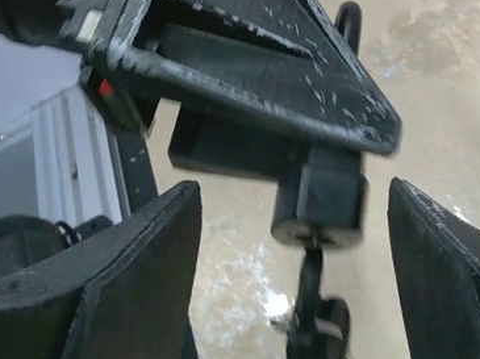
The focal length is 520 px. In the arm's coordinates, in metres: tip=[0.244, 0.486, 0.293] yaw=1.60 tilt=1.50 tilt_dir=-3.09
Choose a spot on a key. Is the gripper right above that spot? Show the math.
Key: pixel (313, 312)
Going straight down, the gripper lands at: (292, 191)
Gap right in the picture ~ -0.004 m
Gap up in the picture ~ -0.026 m
Picture right, in the arm's axes = (cos(yaw), sin(yaw)) = (cos(1.60), sin(1.60)) = (-0.029, 1.000)
Picture up, in the arm's axes = (-sin(yaw), cos(yaw)) = (-1.000, -0.029)
Move = gap right * picture right + gap up * picture up = -0.004 * (-0.029, 1.000) + (-0.026) * (-1.000, -0.029) = (0.026, -0.003) m
Target = tip + move = (0.244, 0.486) + (0.026, -0.003) = (0.270, 0.483) m
Length of the move = sqrt(0.026**2 + (-0.003)**2) = 0.026 m
Lined up (within 0.02 m)? 0.026 >= 0.02, so no
